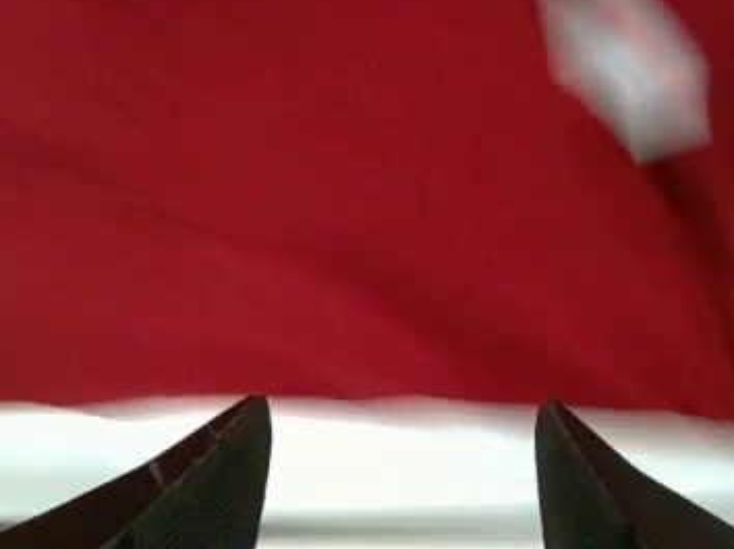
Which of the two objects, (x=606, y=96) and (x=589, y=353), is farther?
(x=589, y=353)

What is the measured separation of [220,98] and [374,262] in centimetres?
8.0

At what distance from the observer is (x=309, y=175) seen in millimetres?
297

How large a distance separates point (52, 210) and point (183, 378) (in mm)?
91

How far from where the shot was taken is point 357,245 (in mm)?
304

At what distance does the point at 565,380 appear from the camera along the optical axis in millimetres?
298

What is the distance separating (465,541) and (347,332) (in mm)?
120

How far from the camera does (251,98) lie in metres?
0.291

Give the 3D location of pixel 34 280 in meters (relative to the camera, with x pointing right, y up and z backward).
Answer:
(-0.149, -0.003, -0.379)

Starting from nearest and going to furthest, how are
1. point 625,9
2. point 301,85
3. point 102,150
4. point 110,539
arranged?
1. point 110,539
2. point 625,9
3. point 301,85
4. point 102,150

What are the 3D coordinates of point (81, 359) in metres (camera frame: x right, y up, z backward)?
(-0.134, -0.040, -0.393)

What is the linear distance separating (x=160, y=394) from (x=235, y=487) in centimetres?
27.5

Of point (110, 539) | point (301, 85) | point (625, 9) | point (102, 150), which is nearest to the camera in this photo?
point (110, 539)

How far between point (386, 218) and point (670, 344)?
10.9 cm

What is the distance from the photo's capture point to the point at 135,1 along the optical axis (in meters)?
0.289

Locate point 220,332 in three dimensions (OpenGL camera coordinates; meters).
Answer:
(-0.061, -0.025, -0.351)

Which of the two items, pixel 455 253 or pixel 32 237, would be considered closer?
pixel 455 253

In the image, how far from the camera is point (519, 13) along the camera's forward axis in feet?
0.799

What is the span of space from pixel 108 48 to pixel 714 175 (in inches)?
8.39

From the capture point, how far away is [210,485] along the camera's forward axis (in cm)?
11.1

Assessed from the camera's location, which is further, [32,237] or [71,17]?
[32,237]

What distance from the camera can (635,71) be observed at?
0.240 metres

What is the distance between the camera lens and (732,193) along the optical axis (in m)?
0.245
